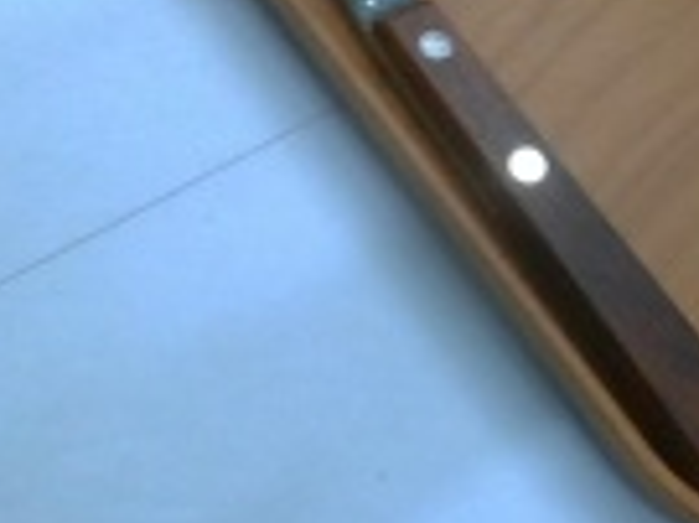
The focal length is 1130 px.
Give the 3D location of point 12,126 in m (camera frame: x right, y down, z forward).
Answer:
(-0.057, -0.023, 0.189)

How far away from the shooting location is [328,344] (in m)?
0.182

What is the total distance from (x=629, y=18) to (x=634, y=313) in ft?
0.208

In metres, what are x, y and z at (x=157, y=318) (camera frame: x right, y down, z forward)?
(-0.030, 0.009, 0.179)

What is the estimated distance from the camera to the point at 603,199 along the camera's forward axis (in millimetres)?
199

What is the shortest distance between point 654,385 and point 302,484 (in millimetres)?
58

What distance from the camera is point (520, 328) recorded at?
0.619 ft

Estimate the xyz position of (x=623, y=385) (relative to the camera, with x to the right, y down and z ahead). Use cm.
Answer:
(4.4, 2.0, 18.2)

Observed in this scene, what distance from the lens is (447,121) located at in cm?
19.7

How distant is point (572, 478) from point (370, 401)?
34mm

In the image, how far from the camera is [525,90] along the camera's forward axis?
206 mm

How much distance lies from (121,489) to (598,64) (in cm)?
11.6

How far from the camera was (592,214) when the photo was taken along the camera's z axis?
0.193 meters

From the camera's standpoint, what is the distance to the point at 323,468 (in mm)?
173

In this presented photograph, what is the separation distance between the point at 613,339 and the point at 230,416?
0.063 m

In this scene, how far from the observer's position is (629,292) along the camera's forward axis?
187 millimetres

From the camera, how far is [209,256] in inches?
7.29

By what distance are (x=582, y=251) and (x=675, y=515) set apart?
46 millimetres
